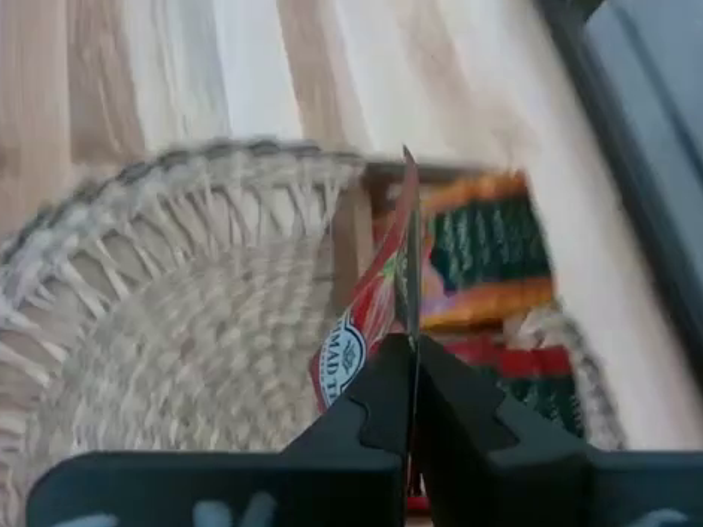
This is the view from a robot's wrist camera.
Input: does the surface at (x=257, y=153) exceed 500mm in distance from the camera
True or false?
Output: False.
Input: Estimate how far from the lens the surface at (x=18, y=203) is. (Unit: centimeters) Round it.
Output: 25cm.
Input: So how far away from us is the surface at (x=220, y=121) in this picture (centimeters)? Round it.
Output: 29cm.
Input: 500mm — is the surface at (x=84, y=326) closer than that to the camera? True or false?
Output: True.
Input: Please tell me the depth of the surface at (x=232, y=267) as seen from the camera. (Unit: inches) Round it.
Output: 10in.
